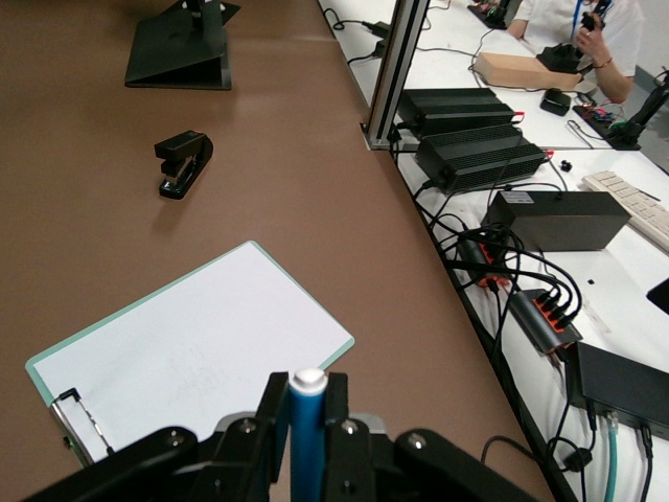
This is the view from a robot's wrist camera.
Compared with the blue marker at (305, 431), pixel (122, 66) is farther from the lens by 73.7cm.
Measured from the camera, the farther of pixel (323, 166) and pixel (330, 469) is pixel (323, 166).
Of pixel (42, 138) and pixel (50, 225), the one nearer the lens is pixel (50, 225).
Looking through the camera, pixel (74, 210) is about 59.5cm away.
